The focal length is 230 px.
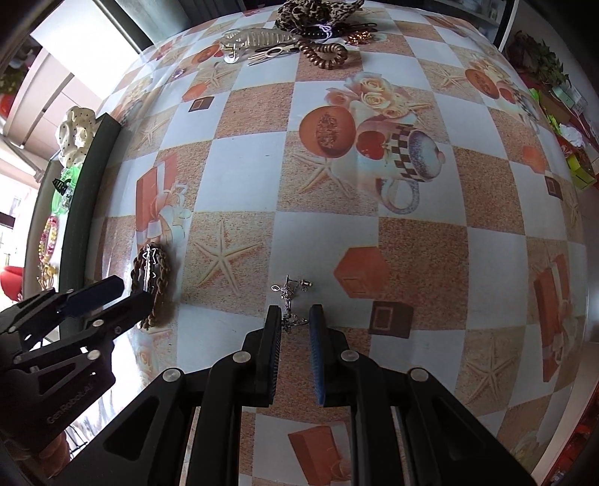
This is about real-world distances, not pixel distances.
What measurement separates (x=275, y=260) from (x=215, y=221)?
5.2cm

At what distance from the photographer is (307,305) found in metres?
0.13

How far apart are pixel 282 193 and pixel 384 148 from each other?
7.9 cm

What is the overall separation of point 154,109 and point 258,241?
23.3 centimetres

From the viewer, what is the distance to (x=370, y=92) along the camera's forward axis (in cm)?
15.1

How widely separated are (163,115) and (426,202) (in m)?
0.27

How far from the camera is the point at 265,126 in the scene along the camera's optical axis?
16.0cm

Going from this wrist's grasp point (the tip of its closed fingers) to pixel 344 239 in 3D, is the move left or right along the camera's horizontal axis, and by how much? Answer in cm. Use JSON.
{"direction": "right", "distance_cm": 2.9}

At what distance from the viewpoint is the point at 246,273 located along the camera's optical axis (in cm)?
14.1

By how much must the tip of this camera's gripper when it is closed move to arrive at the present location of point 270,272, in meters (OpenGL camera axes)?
(-0.015, 0.026, -0.009)

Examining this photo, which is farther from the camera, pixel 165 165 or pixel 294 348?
pixel 165 165

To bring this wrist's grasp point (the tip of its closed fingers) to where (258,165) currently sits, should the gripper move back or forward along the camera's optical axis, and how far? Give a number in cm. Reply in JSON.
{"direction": "forward", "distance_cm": 2.5}

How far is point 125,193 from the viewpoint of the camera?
0.590 feet

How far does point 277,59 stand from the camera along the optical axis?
0.588 ft

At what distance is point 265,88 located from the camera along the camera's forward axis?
0.17 metres

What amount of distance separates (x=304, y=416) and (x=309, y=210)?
0.13m

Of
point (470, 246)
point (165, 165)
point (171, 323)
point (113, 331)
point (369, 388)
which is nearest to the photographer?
point (369, 388)

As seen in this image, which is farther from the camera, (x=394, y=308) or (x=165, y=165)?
(x=165, y=165)

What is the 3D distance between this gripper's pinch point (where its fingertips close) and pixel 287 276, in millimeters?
26

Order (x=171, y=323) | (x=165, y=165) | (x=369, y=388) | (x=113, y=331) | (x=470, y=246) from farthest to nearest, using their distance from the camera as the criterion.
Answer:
1. (x=165, y=165)
2. (x=171, y=323)
3. (x=470, y=246)
4. (x=113, y=331)
5. (x=369, y=388)

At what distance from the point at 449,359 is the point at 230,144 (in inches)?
8.62

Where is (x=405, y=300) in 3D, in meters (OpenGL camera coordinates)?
(0.065, -0.026, -0.121)

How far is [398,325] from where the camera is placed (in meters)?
0.12

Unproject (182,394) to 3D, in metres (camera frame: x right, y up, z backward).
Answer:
(-0.037, -0.047, -0.060)

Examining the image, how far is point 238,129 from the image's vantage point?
165 millimetres

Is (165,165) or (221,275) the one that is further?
(165,165)

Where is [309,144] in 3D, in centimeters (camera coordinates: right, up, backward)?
(1.2, 7.9, -15.0)
